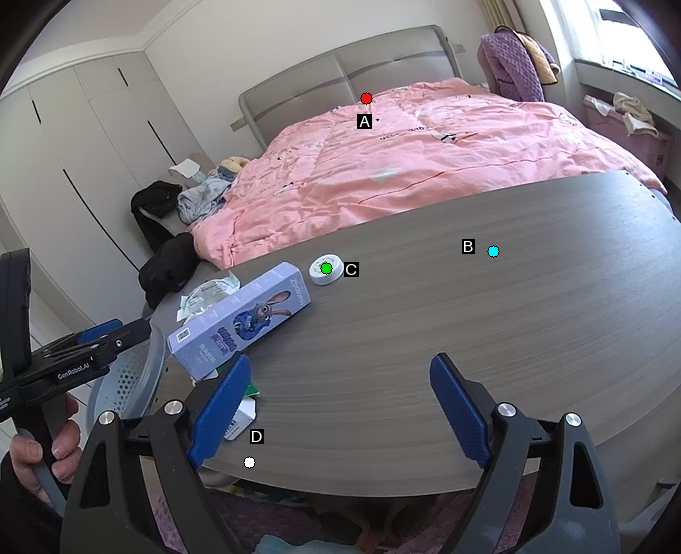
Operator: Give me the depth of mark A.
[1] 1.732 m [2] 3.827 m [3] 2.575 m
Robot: [1]
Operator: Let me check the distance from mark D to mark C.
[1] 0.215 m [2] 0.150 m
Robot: [1]
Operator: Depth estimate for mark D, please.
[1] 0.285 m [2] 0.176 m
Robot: [2]
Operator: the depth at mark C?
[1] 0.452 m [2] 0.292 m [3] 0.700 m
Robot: [2]
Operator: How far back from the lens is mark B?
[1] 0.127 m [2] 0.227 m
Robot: [2]
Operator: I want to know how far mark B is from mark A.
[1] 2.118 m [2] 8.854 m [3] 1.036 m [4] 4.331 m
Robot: [1]
